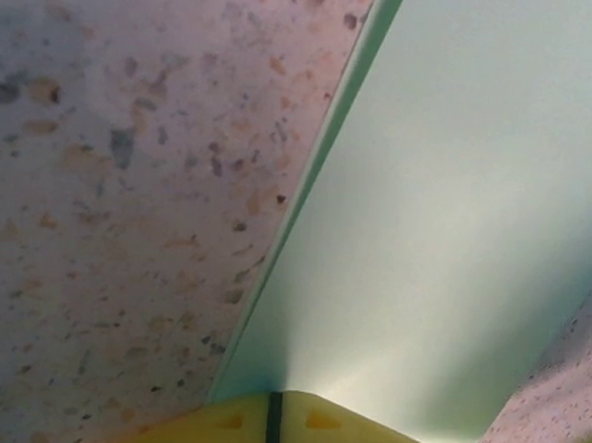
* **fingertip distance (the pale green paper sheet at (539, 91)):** 7 cm
